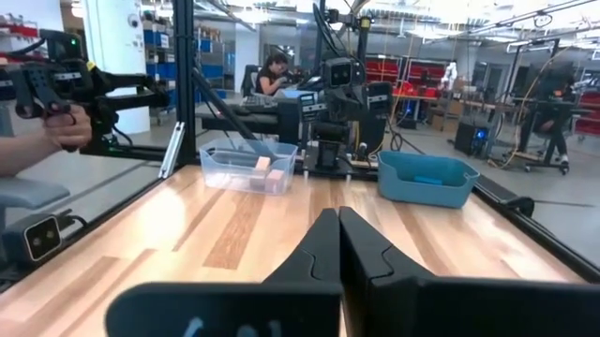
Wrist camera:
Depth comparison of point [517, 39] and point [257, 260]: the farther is point [517, 39].
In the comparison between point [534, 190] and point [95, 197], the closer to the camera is point [95, 197].
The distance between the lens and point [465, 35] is 4.360 m.
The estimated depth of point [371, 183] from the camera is 0.754 m.
